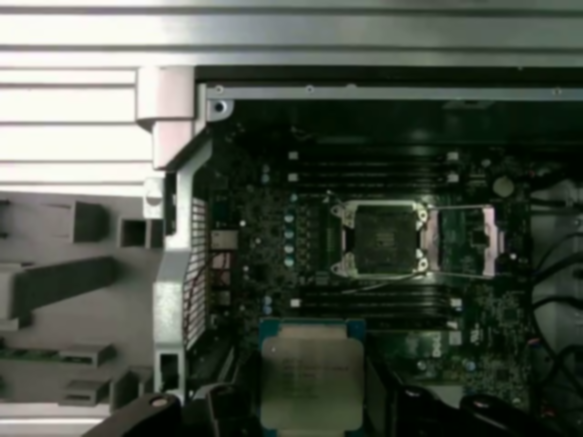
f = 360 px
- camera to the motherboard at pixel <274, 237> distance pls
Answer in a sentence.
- The camera sees the motherboard at pixel <274, 237> at a depth of 34.5 cm.
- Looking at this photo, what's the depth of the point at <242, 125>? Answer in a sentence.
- Along the camera's viewing axis, the point at <242, 125> is 28.0 cm out.
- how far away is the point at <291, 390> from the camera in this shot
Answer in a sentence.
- From the lens, the point at <291, 390> is about 14.9 cm away.
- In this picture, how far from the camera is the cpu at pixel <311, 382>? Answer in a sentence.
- Relative to the camera, the cpu at pixel <311, 382> sits at a depth of 14.9 cm.
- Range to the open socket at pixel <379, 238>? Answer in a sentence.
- The open socket at pixel <379, 238> sits 34.3 cm from the camera.
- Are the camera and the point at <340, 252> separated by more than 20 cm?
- yes
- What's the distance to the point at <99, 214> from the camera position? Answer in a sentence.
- The camera is separated from the point at <99, 214> by 35.6 cm.
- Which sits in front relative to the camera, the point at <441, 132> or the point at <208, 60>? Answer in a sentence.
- Out of the point at <441, 132> and the point at <208, 60>, closest to the camera is the point at <441, 132>.
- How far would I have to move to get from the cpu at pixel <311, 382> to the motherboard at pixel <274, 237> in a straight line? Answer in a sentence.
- The distance separating the cpu at pixel <311, 382> and the motherboard at pixel <274, 237> is roughly 20.4 cm.
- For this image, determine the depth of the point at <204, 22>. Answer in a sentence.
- Measured from the camera, the point at <204, 22> is 37.0 cm away.
